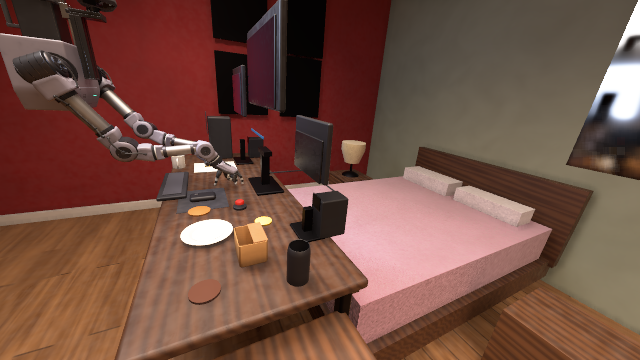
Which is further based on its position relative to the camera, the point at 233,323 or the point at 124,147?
the point at 124,147

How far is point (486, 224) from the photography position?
1.760 m

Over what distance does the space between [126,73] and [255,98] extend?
171.9 cm

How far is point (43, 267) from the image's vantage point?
1.709 metres

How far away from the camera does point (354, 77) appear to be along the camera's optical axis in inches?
128.28

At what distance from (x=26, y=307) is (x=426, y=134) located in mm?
3632

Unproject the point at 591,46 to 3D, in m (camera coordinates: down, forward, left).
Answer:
(-0.916, 1.595, -1.862)

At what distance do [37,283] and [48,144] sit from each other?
129.7cm

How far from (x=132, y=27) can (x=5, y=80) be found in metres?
1.055

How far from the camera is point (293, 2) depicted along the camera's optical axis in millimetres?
2580

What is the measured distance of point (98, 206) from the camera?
2.414 metres

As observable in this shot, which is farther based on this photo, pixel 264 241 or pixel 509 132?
pixel 509 132

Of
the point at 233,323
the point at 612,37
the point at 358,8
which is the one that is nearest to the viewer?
the point at 233,323

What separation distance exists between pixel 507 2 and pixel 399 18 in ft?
4.339

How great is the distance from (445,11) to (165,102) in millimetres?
3102

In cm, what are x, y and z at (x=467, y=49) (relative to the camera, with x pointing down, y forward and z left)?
(-130.0, 231.6, -146.9)

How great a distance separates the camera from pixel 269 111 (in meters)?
2.899

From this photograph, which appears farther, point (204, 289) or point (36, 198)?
point (36, 198)

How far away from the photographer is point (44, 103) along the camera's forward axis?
90.8cm

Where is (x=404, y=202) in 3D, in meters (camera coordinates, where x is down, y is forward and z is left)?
(0.198, 2.041, -0.742)

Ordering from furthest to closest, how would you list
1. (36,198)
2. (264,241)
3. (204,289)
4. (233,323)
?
(36,198)
(264,241)
(204,289)
(233,323)

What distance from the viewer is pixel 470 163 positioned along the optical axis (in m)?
2.312

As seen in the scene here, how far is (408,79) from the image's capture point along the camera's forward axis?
2.992 metres
